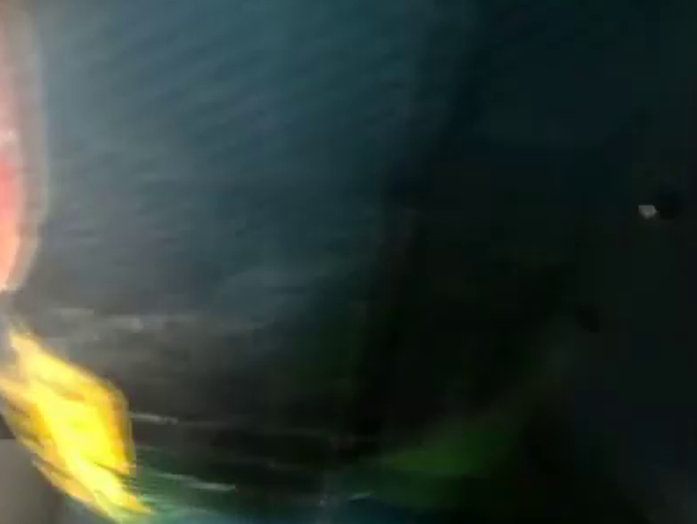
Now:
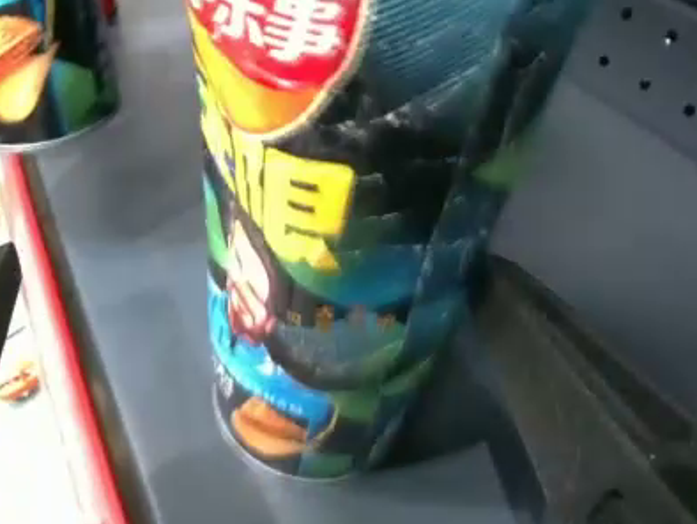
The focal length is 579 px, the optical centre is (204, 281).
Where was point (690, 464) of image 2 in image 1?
on the gripper
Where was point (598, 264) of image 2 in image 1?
out of view
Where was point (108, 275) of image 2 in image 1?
out of view
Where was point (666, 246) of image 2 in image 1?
out of view
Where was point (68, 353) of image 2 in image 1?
out of view
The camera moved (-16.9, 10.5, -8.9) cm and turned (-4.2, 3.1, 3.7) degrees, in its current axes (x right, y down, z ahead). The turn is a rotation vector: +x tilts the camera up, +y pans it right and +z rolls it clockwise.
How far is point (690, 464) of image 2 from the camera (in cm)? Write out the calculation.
In image 1: it moves with the camera, so can't triangulate
Depth by eye ~ 7.2 cm
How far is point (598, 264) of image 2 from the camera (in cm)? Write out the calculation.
In image 1: out of view, so can't triangulate
Depth by eye ~ 24.5 cm
